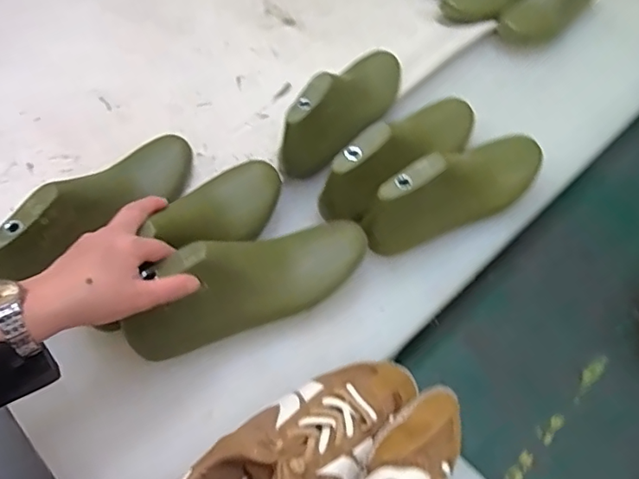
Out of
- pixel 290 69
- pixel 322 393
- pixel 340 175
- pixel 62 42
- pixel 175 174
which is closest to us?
pixel 322 393

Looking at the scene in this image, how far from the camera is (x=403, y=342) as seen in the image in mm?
530

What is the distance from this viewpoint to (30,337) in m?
0.375

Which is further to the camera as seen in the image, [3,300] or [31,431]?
[31,431]

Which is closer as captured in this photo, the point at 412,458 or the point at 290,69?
the point at 412,458

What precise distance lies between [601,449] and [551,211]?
0.284 m

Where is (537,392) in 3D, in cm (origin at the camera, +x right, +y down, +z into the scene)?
(21.3, 15.0, 53.5)

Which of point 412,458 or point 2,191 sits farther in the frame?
point 2,191

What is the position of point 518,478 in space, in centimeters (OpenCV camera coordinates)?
(17.7, 21.3, 48.5)

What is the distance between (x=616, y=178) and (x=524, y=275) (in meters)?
0.209

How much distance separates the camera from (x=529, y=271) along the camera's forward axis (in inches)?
24.42

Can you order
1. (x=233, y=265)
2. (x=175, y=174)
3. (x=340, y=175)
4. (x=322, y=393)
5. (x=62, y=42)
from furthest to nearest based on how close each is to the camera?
(x=62, y=42) → (x=175, y=174) → (x=340, y=175) → (x=233, y=265) → (x=322, y=393)

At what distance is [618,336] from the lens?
576 mm

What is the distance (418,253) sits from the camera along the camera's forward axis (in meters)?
0.565

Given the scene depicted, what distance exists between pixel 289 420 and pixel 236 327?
0.113 metres

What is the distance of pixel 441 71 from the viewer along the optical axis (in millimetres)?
766

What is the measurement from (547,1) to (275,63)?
16.71 inches

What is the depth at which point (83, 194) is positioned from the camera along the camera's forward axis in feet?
1.698

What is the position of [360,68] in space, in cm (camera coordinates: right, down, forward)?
(5.3, -22.3, 71.0)

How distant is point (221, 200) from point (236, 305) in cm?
12.1

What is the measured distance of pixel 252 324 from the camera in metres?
0.496

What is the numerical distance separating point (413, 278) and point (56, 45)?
2.291 feet

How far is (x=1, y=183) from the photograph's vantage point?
611mm
